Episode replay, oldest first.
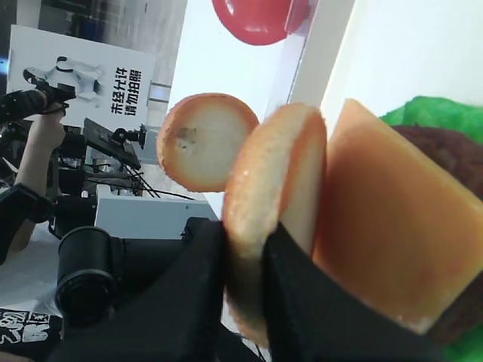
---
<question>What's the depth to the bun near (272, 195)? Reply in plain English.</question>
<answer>The bun near (272, 195) sits about 109 millimeters away.</answer>
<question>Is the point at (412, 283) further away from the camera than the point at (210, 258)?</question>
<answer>Yes</answer>
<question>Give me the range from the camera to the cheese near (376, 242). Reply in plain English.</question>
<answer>About 129 millimeters.</answer>
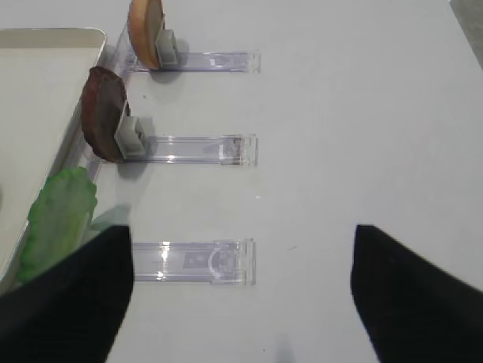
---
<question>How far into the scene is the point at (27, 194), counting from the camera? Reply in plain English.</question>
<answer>It's 392 millimeters away.</answer>
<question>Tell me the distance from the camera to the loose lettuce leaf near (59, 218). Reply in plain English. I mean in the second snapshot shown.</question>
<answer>I'd say 285 millimeters.</answer>
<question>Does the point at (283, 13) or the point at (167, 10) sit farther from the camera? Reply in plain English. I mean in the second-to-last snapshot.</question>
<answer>The farther one is the point at (167, 10).</answer>
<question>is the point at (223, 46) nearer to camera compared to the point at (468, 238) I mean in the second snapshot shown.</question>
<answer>No</answer>
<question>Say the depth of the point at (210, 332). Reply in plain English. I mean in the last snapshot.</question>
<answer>Maybe 310 millimeters.</answer>
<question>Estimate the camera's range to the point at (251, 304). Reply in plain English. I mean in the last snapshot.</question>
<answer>322 millimeters, roughly.</answer>
